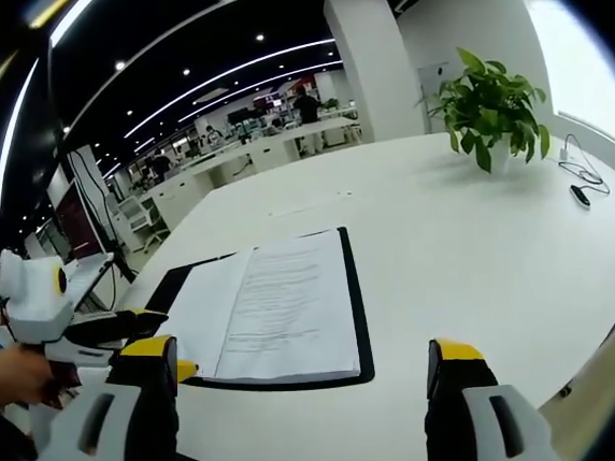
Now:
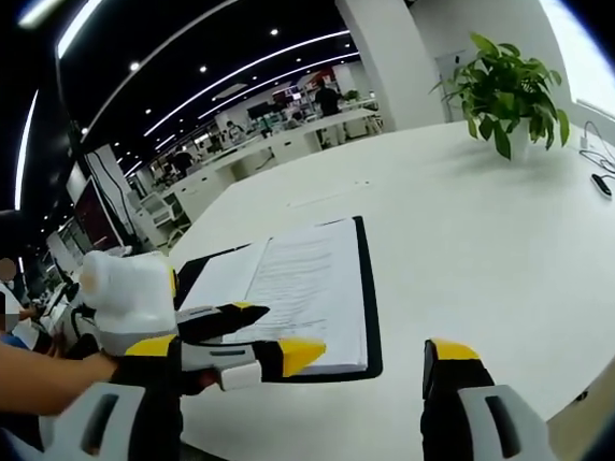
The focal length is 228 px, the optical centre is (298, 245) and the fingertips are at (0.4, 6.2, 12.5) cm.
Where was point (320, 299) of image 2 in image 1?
[310, 309]
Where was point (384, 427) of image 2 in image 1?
[380, 428]
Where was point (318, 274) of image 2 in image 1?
[306, 285]
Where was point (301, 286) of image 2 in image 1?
[289, 296]
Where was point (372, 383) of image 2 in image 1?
[364, 387]
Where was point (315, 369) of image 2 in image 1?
[309, 376]
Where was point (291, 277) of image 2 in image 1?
[279, 288]
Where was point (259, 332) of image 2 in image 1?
[250, 342]
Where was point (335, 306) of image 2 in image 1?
[326, 316]
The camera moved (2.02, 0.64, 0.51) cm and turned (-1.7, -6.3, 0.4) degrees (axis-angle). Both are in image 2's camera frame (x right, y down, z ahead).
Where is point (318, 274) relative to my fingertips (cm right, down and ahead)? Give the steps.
Same point in image 1: (306, 285)
Lens distortion: small
With the camera's turn undone = (306, 285) rotated by (1.7, 6.3, -0.4) degrees = (331, 278)
Shift in x = 331 - 318 = 13 px
Pixels from centre = 331 - 298 = 33 px
Depth = (focal length * move right - pixels from centre * move ahead) / shift = (228 * 2.02 - 33 * 0.51) / 13 = (460.56 - 16.83) / 13 = 443.73 / 13 = 34.1 cm
Right of the camera = (x - centre x) * depth / focal length = (318 - 298) * 34.1 / 228 = 3.0 cm
Down from the camera = (y - centre y) * depth / focal length = (274 - 245) * 34.1 / 228 = 4.3 cm
Offset = (right, down, depth) - fingertips = (3.0, 4.3, 34.1) - (0.4, 6.2, 12.5) = (2.6, -1.9, 21.6) cm
Would closing now pinch that exact spot? no
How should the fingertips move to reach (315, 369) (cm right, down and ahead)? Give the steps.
Same point in image 1: (309, 376)
Lens distortion: significant, but it mostly cancels in the depth
With the camera's turn undone = (309, 376) rotated by (1.7, 6.3, -0.4) degrees = (335, 368)
Shift in x = 335 - 315 = 20 px
Pixels from centre = 335 - 298 = 37 px
Depth = (focal length * move right - pixels from centre * move ahead) / shift = (228 * 2.02 - 37 * 0.51) / 20 = (460.56 - 18.87) / 20 = 441.69 / 20 = 22.1 cm
Right of the camera ~ 1.9 cm
Down from the camera ~ 13.5 cm
Offset = (right, down, depth) - fingertips = (1.9, 13.5, 22.1) - (0.4, 6.2, 12.5) = (1.5, 7.3, 9.6) cm
Would closing now pinch that exact spot? no
